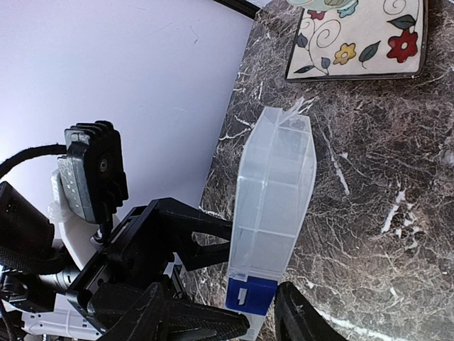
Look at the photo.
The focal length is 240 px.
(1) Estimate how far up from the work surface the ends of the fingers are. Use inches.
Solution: 6.0 inches.
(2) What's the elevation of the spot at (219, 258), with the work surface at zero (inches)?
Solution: 4.4 inches.
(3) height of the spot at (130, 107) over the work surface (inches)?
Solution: 8.1 inches.
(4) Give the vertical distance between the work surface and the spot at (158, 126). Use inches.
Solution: 5.1 inches.
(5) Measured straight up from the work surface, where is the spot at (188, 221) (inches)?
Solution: 5.7 inches.
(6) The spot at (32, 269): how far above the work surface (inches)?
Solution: 10.1 inches.
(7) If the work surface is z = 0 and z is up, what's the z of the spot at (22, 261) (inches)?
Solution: 10.5 inches.
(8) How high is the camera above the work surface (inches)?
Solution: 8.0 inches.
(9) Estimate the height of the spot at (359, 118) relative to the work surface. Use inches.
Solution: 0.0 inches.
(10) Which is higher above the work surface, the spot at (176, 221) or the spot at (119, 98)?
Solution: The spot at (119, 98).
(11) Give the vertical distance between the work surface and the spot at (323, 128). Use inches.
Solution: 0.0 inches.
